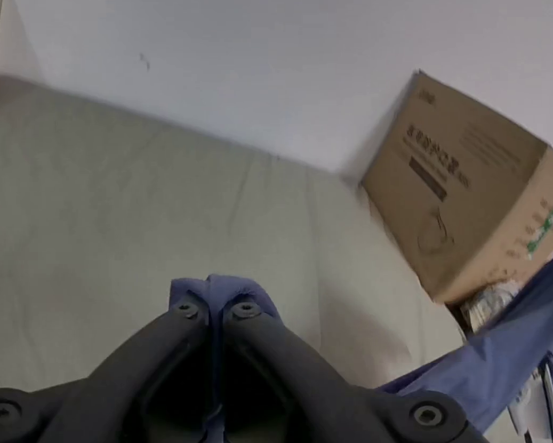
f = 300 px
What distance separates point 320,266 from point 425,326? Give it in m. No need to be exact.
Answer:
about 0.31 metres
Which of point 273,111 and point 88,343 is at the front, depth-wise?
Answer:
point 88,343
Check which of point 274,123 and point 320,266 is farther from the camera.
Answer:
point 274,123
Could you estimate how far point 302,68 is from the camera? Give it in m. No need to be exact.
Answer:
about 0.90 metres
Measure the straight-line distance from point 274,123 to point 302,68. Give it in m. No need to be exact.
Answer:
about 0.21 metres
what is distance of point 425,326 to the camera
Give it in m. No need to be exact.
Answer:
about 0.67 metres
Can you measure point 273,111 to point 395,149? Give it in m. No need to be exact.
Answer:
about 0.47 metres
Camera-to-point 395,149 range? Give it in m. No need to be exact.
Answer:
about 1.05 metres
